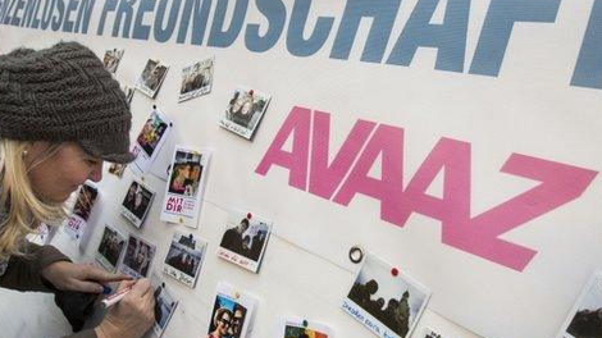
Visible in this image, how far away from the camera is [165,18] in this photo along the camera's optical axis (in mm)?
1303

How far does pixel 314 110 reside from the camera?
0.87 metres

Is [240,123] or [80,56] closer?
[80,56]

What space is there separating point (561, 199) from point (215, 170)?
2.20 feet

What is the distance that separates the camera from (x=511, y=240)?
62 centimetres

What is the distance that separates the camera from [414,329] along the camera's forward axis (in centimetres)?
69

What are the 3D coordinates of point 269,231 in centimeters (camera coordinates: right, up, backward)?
(-6, -12, -90)

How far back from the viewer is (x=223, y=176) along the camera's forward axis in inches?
39.8

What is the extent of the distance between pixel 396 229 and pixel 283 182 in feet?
0.82

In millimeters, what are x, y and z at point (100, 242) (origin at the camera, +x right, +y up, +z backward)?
(-522, -192, -1279)

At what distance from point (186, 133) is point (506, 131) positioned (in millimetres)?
725

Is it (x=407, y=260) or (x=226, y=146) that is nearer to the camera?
(x=407, y=260)

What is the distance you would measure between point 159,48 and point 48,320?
0.77m

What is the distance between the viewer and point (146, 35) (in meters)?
1.37

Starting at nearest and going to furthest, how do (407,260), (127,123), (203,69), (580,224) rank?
1. (580,224)
2. (407,260)
3. (127,123)
4. (203,69)

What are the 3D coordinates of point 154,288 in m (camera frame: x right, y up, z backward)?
(-0.32, -0.26, -1.07)

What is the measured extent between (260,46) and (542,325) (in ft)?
2.39

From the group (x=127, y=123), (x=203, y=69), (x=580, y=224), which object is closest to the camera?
(x=580, y=224)

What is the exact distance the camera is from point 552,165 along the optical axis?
1.98 feet

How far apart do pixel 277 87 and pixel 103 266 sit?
674mm

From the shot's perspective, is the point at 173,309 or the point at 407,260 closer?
the point at 407,260

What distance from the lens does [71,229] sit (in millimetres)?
1403

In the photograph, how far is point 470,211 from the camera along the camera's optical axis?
0.66 metres
